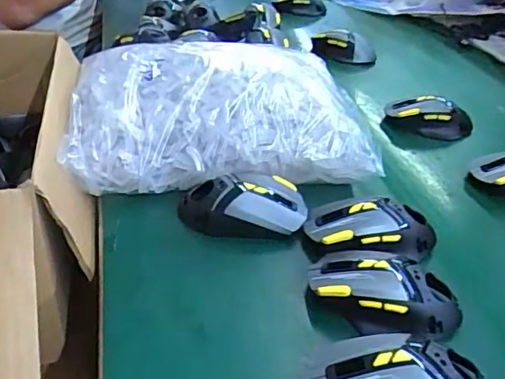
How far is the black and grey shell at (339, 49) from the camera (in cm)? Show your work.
Endpoints: (310, 40), (375, 53)
True span ≈ 11.2 cm
Span in the image = √((375 − 310)² + (53 − 40)²) = 66 px
Focal length ≈ 510 px
Distance = focal length × true span ÷ span in the image = 510 × 11.2 ÷ 66 = 86.5 cm
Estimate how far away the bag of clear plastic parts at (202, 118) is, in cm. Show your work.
Endpoints: (59, 152), (372, 136)
True span ≈ 35.0 cm
Span in the image = √((372 − 59)² + (152 − 136)²) = 313 px
Distance = focal length × true span ÷ span in the image = 510 × 35.0 ÷ 313 = 57.0 cm
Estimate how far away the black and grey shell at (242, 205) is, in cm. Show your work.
Endpoints: (177, 208), (307, 208)
True span ≈ 12.4 cm
Span in the image = 307 − 177 = 130 px
Distance = focal length × true span ÷ span in the image = 510 × 12.4 ÷ 130 = 48.6 cm
